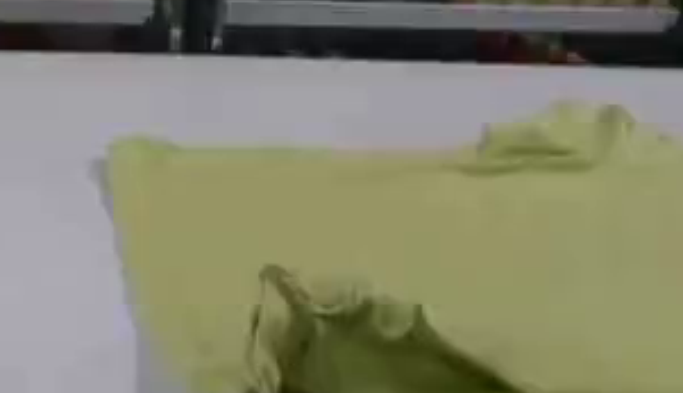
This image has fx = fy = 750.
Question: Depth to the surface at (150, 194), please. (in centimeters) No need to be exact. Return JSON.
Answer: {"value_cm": 41}

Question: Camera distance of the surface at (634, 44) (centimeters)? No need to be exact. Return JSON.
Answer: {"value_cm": 161}

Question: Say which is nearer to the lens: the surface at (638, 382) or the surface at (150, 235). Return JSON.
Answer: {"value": "surface at (638, 382)"}

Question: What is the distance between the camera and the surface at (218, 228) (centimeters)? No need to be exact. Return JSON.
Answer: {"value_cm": 39}

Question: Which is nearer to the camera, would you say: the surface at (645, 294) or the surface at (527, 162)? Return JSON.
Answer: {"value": "surface at (645, 294)"}

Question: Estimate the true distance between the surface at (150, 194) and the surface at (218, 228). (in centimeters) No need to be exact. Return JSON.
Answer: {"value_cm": 5}

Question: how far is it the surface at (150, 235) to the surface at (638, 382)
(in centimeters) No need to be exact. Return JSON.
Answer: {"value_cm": 23}

